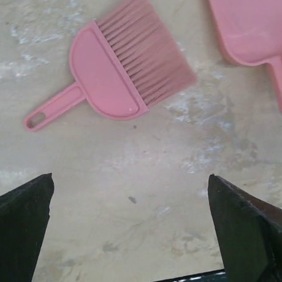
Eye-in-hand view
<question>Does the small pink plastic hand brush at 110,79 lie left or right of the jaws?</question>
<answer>left</answer>
